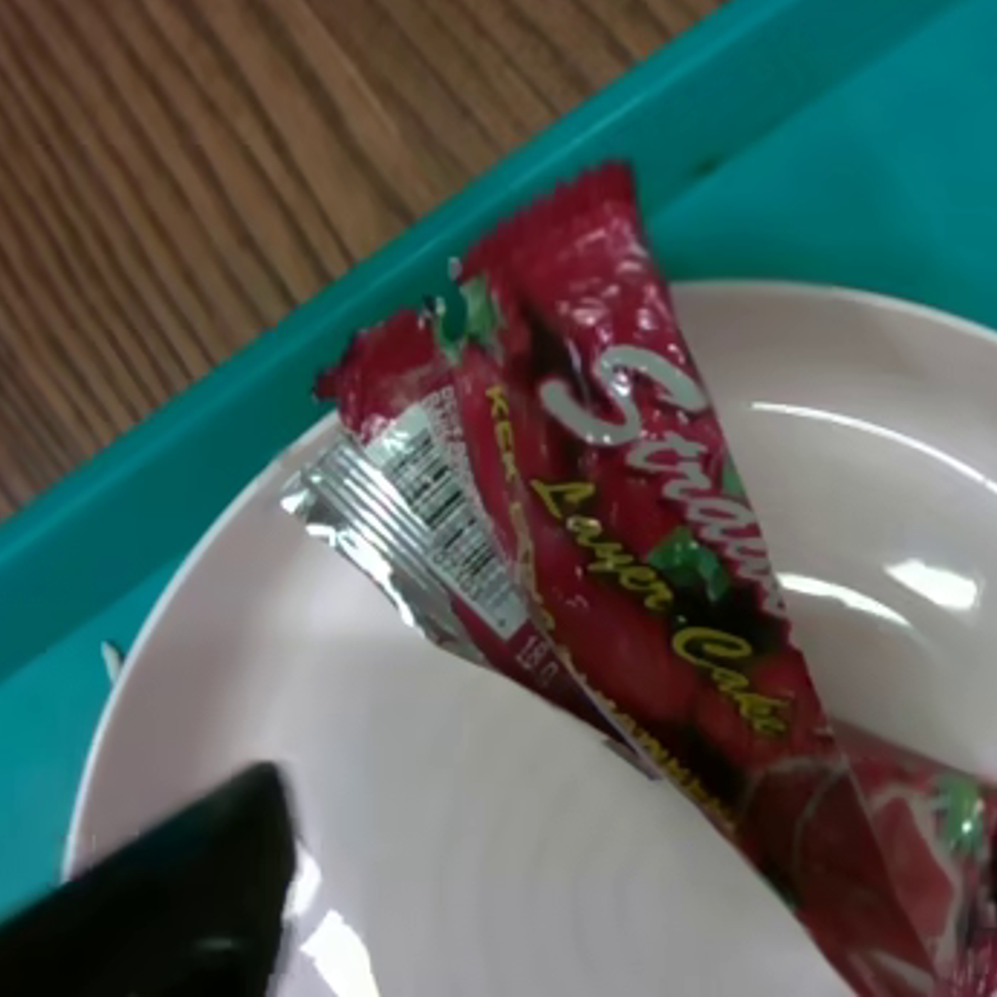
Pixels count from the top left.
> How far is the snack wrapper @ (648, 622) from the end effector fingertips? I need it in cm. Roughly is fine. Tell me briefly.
Measured at the fingertips, my distance to the snack wrapper @ (648, 622) is 2 centimeters.
